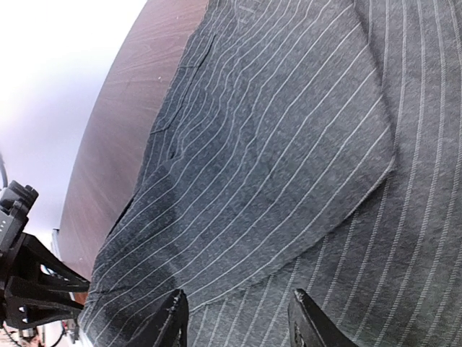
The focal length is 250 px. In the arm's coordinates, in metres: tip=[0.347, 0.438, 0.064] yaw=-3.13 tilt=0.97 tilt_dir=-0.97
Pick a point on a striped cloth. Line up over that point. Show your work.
Striped cloth: at (300, 168)
Spot straight below the gripper: (286, 289)
Gap right in the image ~ 0.018 m
Gap up in the image ~ 0.065 m
Image right, in the arm's axes = (cos(yaw), sin(yaw)) = (cos(-3.13), sin(-3.13)) = (-1.000, -0.012)
Image up, in the arm's axes = (-sin(yaw), cos(yaw)) = (0.012, -1.000)
Move = gap right * image right + gap up * image up = 0.018 * (-1.000, -0.012) + 0.065 * (0.012, -1.000) = (-0.017, -0.065) m
New position = tip + move = (0.347, 0.438) + (-0.017, -0.065) = (0.330, 0.373) m
Length of the move = sqrt((-0.017)**2 + (-0.065)**2) = 0.067 m
Lined up before moving (within 0.02 m)? 0.067 >= 0.02, so no
